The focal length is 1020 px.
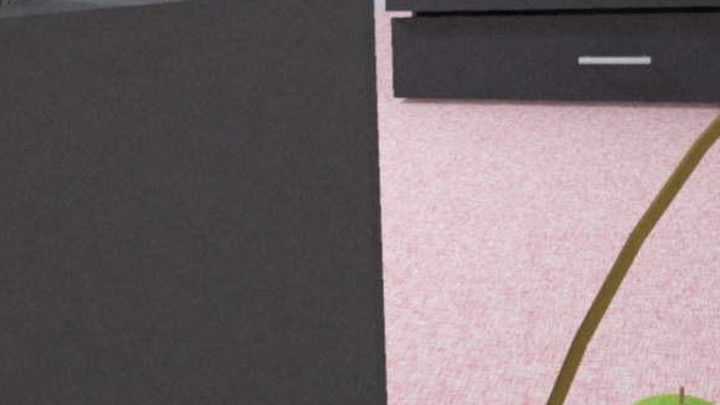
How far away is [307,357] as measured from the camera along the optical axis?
15.87 inches

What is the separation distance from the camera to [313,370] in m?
0.406

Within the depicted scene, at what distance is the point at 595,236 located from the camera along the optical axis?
3.621ft

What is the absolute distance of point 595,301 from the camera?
30.8 cm

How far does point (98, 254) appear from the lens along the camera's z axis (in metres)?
0.347

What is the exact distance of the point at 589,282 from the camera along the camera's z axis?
0.969 metres

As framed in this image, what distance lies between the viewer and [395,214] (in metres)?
1.211

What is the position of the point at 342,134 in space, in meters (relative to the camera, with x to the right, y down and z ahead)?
(-0.007, -0.026, 0.390)

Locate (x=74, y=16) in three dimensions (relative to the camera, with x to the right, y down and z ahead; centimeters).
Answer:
(-9.3, -6.0, 32.6)

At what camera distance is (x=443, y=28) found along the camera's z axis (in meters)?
1.839

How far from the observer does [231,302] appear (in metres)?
0.379
